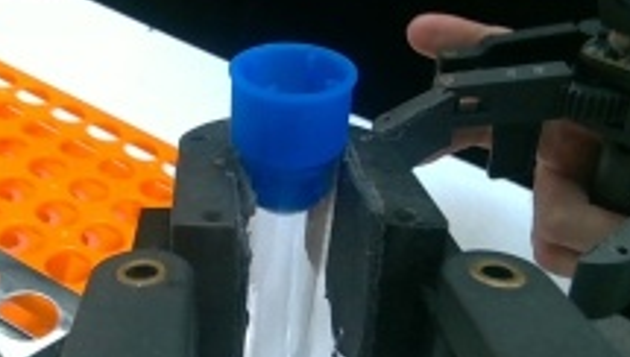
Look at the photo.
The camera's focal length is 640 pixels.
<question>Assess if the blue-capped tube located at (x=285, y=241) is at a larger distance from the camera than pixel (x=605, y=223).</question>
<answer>no</answer>
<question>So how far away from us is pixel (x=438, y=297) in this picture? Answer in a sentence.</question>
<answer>The depth of pixel (x=438, y=297) is 0.080 meters.</answer>
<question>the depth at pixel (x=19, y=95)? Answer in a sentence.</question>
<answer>The distance from the camera to pixel (x=19, y=95) is 0.310 meters.</answer>
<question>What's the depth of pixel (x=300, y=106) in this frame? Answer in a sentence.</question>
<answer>From where the picture was taken, pixel (x=300, y=106) is about 0.087 meters away.</answer>
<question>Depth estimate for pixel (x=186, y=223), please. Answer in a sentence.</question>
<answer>In camera coordinates, pixel (x=186, y=223) has a depth of 0.077 meters.</answer>
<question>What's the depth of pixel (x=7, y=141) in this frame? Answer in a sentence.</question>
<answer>Pixel (x=7, y=141) has a depth from the camera of 0.275 meters.</answer>
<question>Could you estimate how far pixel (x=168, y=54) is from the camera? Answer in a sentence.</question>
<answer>Pixel (x=168, y=54) appears at a camera distance of 0.510 meters.</answer>
